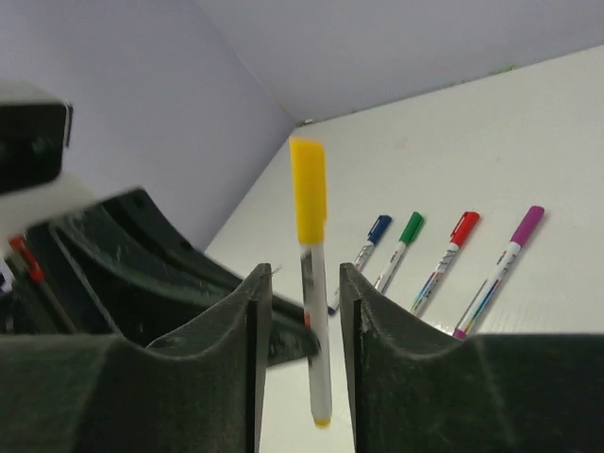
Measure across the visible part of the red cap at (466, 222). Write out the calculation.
Real size ≈ 3.8 cm
Edges: (454, 242), (474, 211)
Size in pixels = √((474 - 454)² + (242 - 211)²) = 37 px
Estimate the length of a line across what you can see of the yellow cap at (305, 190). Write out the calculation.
Real size ≈ 1.2 cm
Edges: (293, 191), (324, 189)
Size in pixels = √((324 - 293)² + (191 - 189)²) = 31 px
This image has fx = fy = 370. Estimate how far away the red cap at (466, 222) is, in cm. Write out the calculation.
Distance from the camera = focal length · real size / size in pixels = 370 · 3.8 / 37 = 38.0 cm
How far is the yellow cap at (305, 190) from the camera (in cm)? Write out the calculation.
Distance from the camera = focal length · real size / size in pixels = 370 · 1.2 / 31 = 14.3 cm
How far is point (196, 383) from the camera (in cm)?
6.1
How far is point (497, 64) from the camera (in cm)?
53.6
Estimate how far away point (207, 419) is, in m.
0.068
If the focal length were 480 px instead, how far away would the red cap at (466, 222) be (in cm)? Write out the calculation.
Distance from the camera = focal length · real size / size in pixels = 480 · 3.8 / 37 = 49.3 cm
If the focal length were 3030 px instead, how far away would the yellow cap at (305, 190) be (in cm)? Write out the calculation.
Distance from the camera = focal length · real size / size in pixels = 3030 · 1.2 / 31 = 117.3 cm
